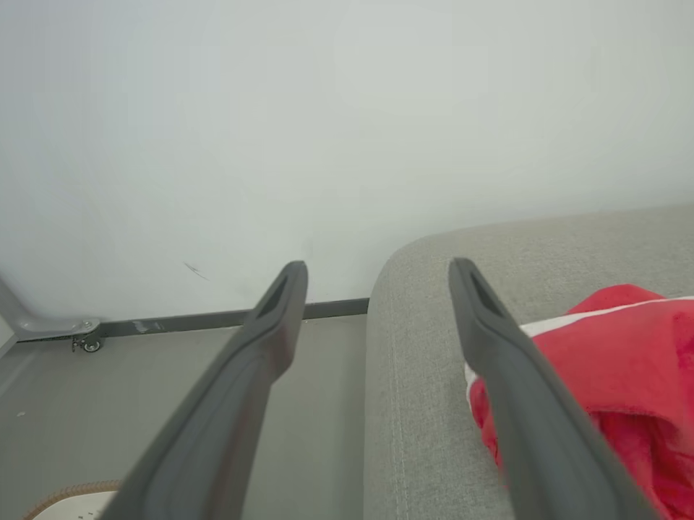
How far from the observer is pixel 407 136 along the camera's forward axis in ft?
2.085

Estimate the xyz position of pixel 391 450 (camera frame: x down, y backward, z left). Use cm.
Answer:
(14.9, -26.8, -3.5)

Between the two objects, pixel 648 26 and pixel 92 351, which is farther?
pixel 92 351

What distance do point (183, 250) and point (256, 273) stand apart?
0.164m

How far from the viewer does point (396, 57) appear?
0.566 meters

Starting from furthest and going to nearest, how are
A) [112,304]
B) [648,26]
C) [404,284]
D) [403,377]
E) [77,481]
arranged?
[112,304], [77,481], [648,26], [404,284], [403,377]

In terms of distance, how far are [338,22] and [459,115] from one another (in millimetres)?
234

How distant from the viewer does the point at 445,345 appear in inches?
11.96

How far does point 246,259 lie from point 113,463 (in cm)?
46.5

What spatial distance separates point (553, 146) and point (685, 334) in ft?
1.880

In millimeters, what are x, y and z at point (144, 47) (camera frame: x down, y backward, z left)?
(-333, -588, 316)

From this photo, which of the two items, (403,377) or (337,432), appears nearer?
(403,377)

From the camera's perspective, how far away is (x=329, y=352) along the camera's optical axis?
79.9 cm

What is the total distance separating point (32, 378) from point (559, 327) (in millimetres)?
1128

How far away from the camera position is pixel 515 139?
623mm

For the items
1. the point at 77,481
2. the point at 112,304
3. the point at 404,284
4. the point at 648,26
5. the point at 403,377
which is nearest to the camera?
the point at 403,377

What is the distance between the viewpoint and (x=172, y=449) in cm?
5.9

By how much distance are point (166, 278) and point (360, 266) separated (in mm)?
451

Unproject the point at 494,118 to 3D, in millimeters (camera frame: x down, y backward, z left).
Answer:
(-237, -605, -248)

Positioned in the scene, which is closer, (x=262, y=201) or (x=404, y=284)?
(x=404, y=284)

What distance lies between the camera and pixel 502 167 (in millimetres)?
652

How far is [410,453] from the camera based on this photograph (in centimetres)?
25.3

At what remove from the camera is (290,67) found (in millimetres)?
589
